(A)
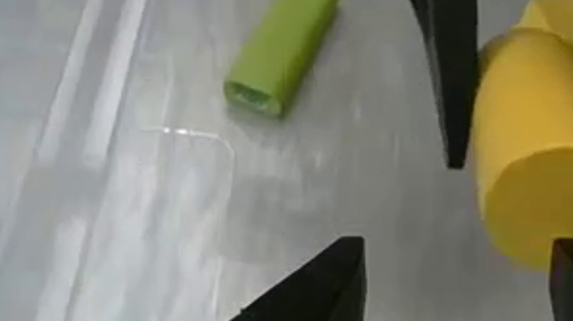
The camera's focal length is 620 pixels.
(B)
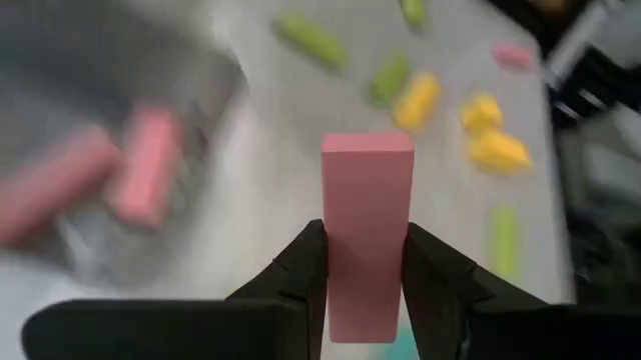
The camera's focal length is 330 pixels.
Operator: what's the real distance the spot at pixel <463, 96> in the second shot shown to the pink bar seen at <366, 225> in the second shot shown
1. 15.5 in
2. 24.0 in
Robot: 1.
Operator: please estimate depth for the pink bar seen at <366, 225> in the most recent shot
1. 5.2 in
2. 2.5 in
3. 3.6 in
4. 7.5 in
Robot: 3.
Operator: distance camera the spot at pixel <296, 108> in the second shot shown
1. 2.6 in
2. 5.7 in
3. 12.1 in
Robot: 3.
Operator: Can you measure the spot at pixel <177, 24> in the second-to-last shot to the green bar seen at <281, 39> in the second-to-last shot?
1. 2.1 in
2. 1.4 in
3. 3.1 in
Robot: 1.
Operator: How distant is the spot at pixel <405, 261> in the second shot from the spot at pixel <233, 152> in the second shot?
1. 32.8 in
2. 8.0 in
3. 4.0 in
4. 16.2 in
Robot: 2.
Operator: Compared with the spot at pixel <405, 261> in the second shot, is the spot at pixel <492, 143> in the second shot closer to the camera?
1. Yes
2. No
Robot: 2.
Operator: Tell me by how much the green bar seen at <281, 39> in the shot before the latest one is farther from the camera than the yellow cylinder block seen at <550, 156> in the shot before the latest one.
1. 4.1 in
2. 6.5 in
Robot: 2.
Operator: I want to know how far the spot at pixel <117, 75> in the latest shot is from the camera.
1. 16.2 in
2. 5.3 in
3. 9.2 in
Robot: 3.
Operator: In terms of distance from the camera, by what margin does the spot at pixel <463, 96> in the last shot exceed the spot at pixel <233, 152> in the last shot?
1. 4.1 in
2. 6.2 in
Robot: 2.
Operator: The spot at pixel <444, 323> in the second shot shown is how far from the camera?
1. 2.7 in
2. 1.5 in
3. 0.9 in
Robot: 1.
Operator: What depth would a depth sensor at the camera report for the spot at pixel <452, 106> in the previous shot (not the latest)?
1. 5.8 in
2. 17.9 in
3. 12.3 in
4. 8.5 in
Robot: 1.
